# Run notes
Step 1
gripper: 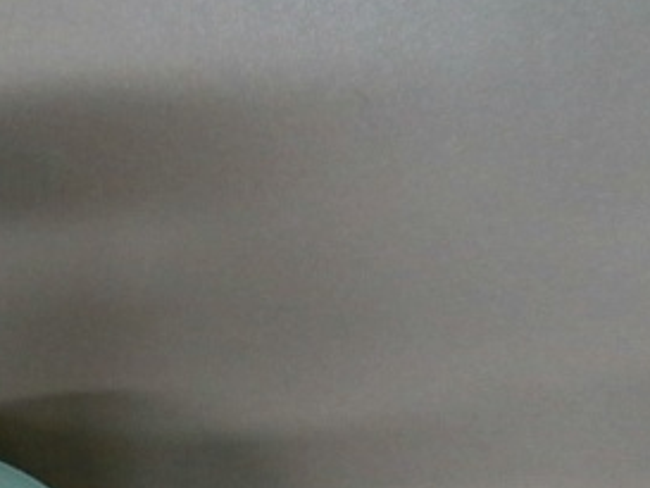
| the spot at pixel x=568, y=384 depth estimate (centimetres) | 25.0 |
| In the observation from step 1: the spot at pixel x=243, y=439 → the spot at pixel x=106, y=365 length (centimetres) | 4.2 |
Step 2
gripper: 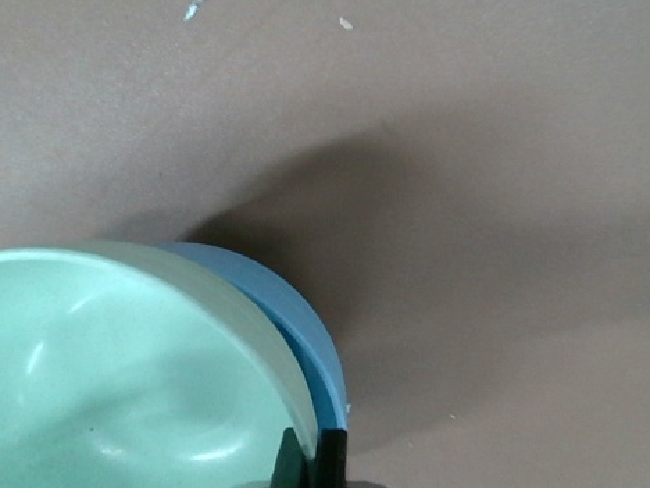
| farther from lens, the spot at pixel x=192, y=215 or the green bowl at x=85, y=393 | spot at pixel x=192, y=215 |
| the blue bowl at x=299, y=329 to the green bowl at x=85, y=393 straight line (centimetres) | 8.6 |
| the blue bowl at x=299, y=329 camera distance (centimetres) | 17.0 |
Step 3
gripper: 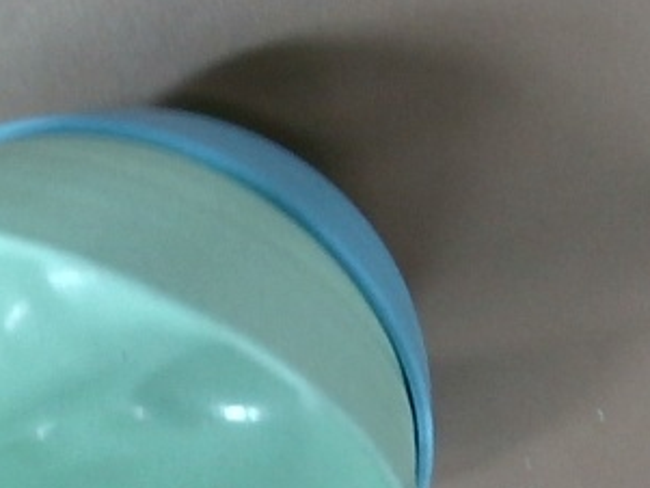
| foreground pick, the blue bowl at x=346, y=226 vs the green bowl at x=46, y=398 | blue bowl |
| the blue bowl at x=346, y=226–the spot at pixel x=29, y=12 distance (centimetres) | 10.2 |
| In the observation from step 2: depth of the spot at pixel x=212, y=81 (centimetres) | 20.7 |
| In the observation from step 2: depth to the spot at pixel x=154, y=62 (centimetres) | 21.0 |
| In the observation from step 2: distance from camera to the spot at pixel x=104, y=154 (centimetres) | 22.8 |
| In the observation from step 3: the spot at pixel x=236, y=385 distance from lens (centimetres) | 23.6 |
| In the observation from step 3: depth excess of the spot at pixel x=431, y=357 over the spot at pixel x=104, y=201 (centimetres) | 7.9 |
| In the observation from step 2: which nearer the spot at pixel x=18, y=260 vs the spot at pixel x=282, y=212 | spot at pixel x=18, y=260 |
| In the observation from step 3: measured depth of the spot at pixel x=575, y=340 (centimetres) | 20.9 |
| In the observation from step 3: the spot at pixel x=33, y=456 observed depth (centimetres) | 22.6 |
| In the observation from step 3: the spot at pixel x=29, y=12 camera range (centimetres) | 21.2 |
